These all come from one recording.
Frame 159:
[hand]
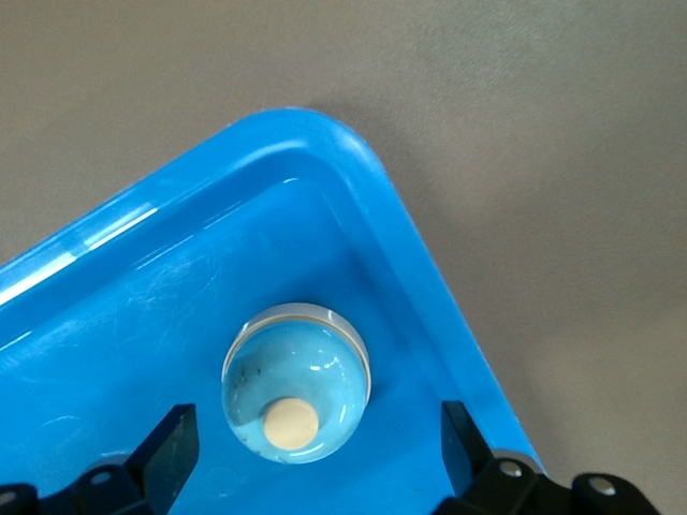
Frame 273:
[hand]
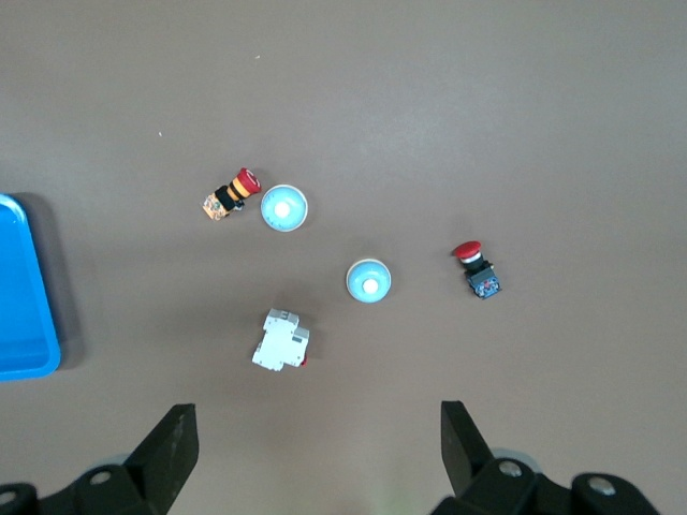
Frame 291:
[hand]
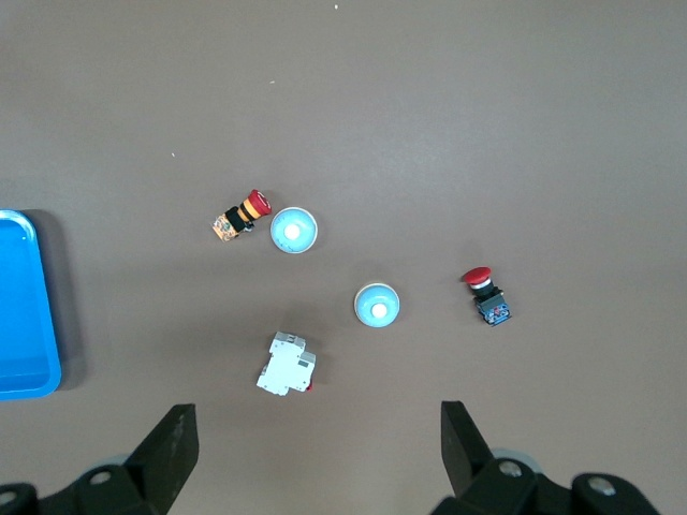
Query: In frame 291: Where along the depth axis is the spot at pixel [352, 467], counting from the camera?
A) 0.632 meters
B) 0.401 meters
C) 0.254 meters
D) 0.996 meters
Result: A
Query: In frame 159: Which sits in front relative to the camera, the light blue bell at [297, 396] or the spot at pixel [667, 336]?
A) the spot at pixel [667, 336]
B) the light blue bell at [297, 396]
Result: B
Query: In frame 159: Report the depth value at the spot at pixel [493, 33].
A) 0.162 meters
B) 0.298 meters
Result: A
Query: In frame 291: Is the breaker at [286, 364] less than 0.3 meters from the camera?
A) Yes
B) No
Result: B
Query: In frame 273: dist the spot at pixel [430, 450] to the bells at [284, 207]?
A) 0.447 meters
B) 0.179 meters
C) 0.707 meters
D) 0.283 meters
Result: A
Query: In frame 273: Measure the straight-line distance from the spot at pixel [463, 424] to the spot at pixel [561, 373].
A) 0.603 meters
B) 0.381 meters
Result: A
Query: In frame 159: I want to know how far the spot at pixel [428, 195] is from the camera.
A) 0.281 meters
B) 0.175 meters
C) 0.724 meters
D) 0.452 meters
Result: B
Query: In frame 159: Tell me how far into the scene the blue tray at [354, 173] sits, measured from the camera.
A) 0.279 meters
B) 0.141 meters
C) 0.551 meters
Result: B
